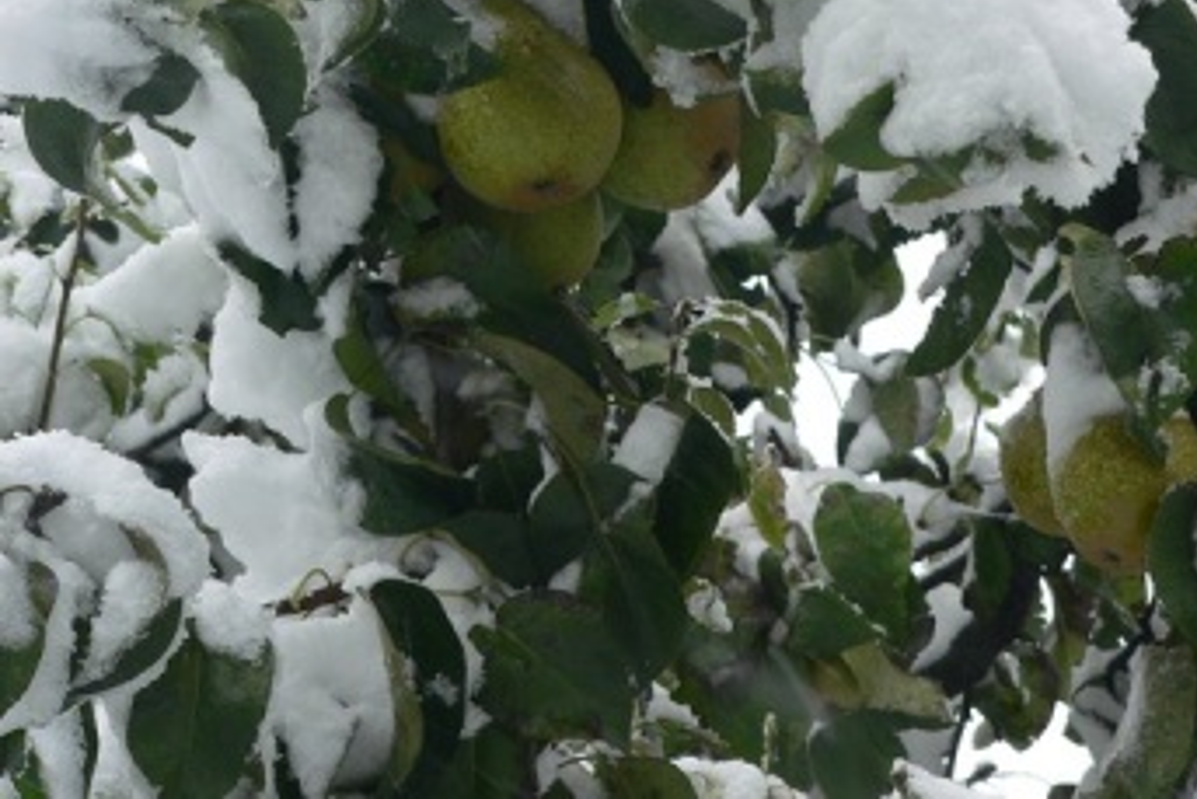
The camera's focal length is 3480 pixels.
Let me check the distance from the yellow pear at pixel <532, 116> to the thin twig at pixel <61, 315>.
1.1 ft
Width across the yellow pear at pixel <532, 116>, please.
0.2 ft
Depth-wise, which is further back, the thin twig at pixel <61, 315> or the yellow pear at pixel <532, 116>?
The thin twig
